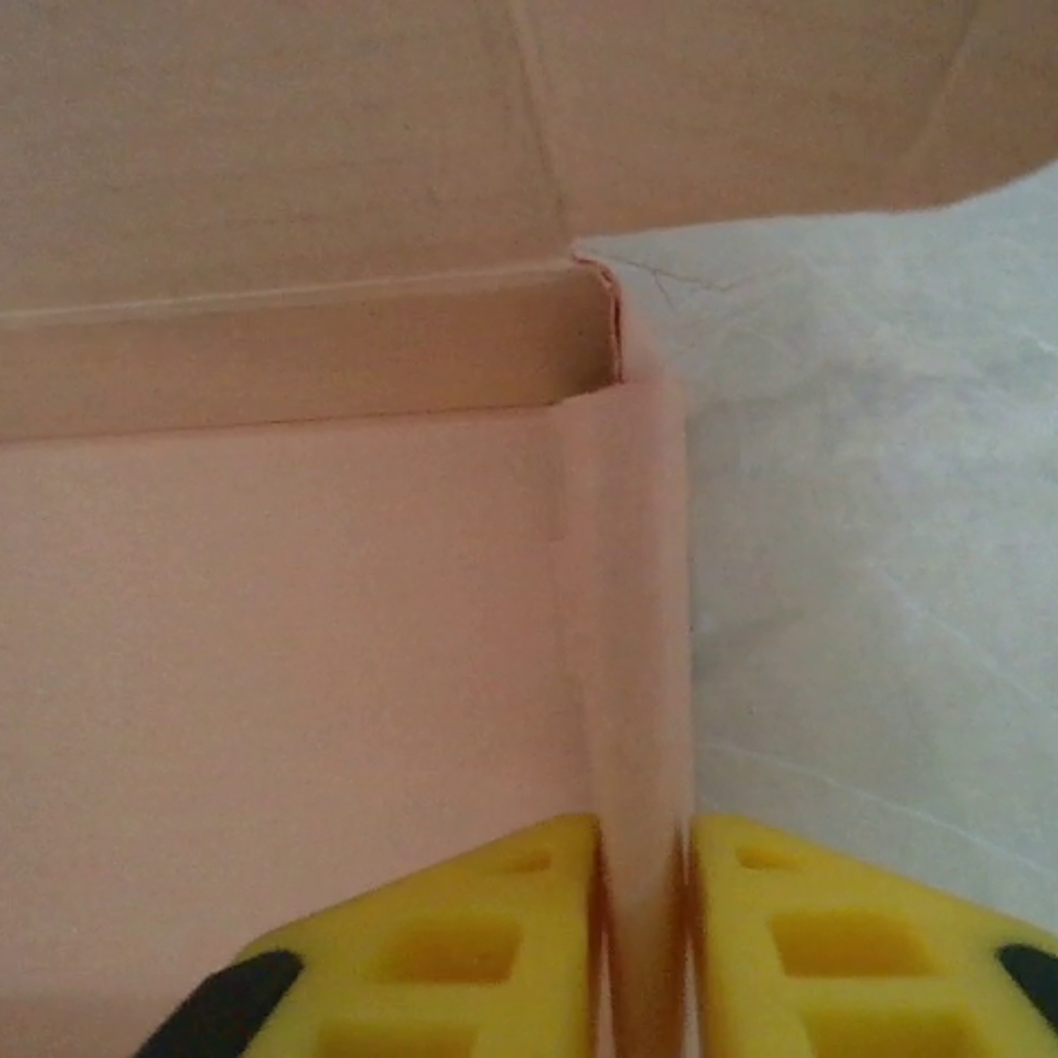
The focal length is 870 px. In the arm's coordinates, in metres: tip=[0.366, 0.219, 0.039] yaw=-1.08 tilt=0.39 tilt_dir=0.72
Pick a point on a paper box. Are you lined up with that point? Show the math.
Paper box: at (311, 479)
Going straight down, the gripper lands at: (645, 858)
Error right in the picture: about -0.046 m
Error up in the picture: about 0.041 m
Picture right, in the arm's axes = (cos(yaw), sin(yaw)) = (cos(-1.08), sin(-1.08)) = (0.471, -0.882)
Picture up, in the arm's axes = (-sin(yaw), cos(yaw)) = (0.882, 0.471)
Move = error right * picture right + error up * picture up = -0.046 * (0.471, -0.882) + 0.041 * (0.882, 0.471) = (0.014, 0.060) m
Goal = tip + move = (0.366, 0.219) + (0.014, 0.060) = (0.380, 0.279) m
Distance to move = sqrt(0.014^2 + 0.060^2) = 0.062 m
Lined up (within 0.02 m)? 0.062 >= 0.02, so no
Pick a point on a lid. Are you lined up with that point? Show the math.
Lid: at (173, 148)
Going straight down, the gripper lands at: (645, 858)
Error right in the picture: about -0.060 m
Error up in the picture: about 0.083 m
Picture right, in the arm's axes = (cos(yaw), sin(yaw)) = (cos(-1.08), sin(-1.08)) = (0.471, -0.882)
Picture up, in the arm's axes = (-sin(yaw), cos(yaw)) = (0.882, 0.471)
Move = error right * picture right + error up * picture up = -0.060 * (0.471, -0.882) + 0.083 * (0.882, 0.471) = (0.045, 0.092) m
Goal = tip + move = (0.366, 0.219) + (0.045, 0.092) = (0.411, 0.311) m
Distance to move = sqrt(0.045^2 + 0.092^2) = 0.102 m
Lined up (within 0.02 m)? 0.102 >= 0.02, so no
